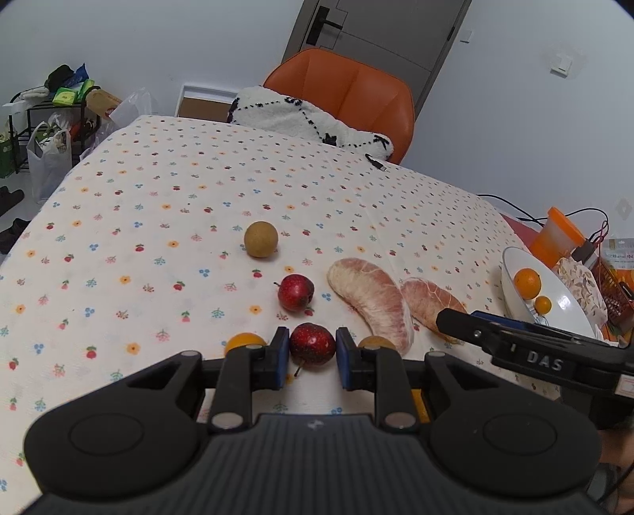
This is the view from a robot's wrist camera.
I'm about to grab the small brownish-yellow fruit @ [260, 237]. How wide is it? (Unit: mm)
25 mm.
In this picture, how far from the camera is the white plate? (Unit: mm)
304 mm.
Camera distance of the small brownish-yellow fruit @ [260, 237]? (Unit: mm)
207 mm.
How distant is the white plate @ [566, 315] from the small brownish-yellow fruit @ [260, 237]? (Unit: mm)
422 mm.
